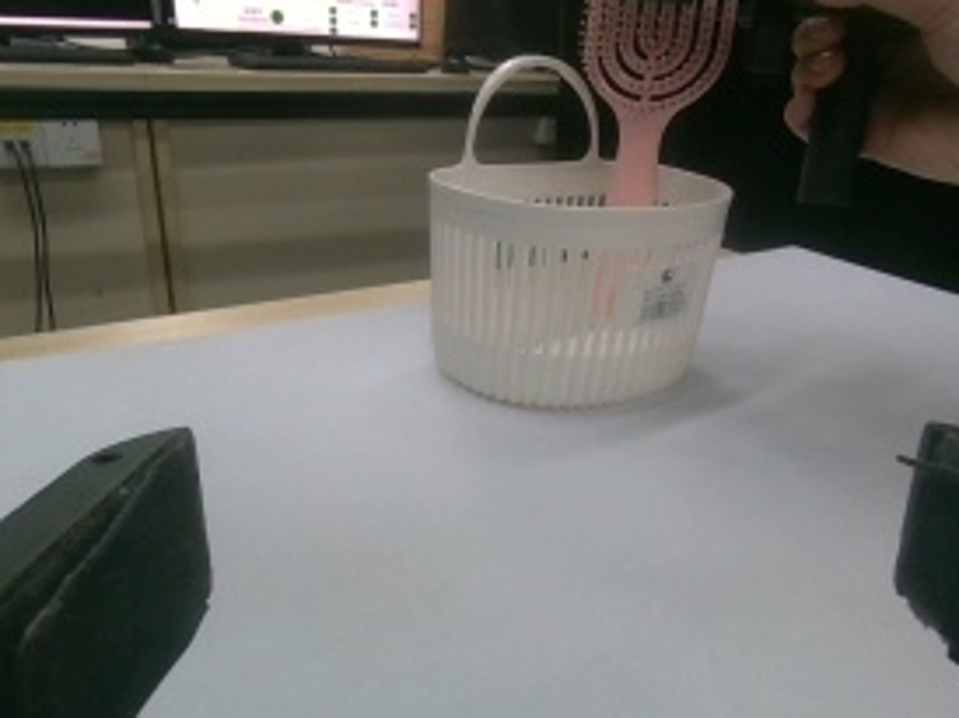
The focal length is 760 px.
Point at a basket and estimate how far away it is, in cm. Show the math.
Pixel: (572, 278)
Endpoints: (431, 204), (708, 278)
Size in the image = sqrt((708 - 431)^2 + (278 - 204)^2) = 287 px
Physical size ≈ 13.9 cm
Distance from the camera = focal length * physical size / size in the image = 760 * 13.9 / 287 = 36.8 cm
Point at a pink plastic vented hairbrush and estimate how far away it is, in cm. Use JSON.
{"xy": [659, 43], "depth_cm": 35.4}
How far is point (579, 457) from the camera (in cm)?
33.5
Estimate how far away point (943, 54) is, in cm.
29.8
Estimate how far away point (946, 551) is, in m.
0.081
